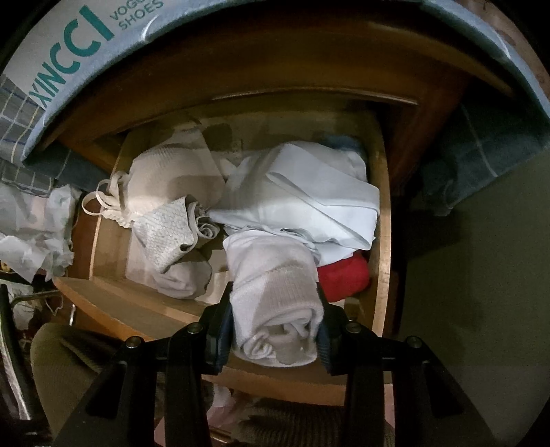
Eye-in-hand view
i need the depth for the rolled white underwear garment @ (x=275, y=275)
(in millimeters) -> Estimated at 106 millimeters.
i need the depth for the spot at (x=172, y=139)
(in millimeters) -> Estimated at 251 millimeters.
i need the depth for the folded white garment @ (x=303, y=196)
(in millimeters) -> Estimated at 163 millimeters.
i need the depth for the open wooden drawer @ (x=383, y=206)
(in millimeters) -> Estimated at 162 millimeters.
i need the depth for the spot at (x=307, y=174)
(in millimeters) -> Estimated at 166 millimeters.
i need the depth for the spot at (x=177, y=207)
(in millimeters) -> Estimated at 189 millimeters.
